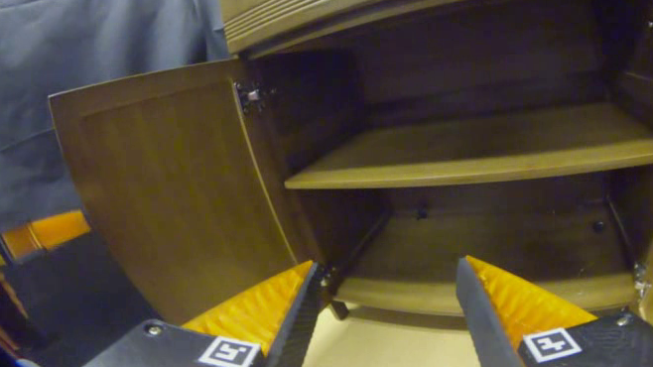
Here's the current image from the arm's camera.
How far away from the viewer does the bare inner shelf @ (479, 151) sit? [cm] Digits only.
36.4
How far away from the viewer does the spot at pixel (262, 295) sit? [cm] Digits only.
12.7
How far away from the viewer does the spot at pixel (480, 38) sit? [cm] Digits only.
45.6
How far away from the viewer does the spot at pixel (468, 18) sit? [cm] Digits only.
44.9
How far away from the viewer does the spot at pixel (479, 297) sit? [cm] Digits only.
11.0
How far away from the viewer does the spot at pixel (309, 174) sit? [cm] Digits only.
46.6
